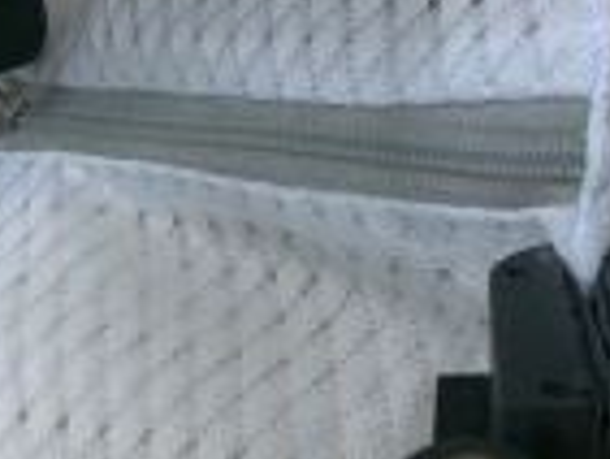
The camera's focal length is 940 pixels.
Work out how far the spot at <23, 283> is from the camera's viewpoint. I'd estimate 161 millimetres.
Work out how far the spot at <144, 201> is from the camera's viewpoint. I'd estimate 161 millimetres.
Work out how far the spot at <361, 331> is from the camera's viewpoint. I'd estimate 123 millimetres.
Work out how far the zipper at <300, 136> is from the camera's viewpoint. I'd estimate 154 millimetres.
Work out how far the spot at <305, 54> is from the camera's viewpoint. I'd estimate 161 millimetres.
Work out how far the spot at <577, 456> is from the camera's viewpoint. I'd estimate 72 millimetres.
